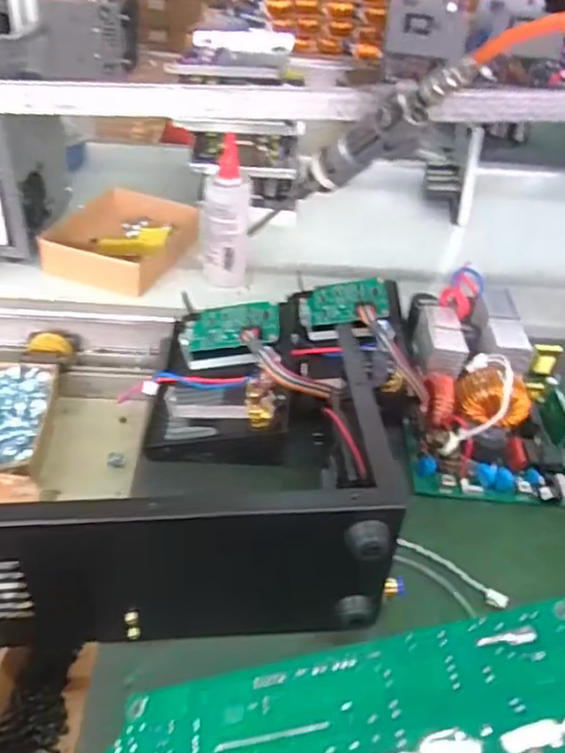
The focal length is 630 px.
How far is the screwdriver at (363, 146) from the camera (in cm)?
59.4
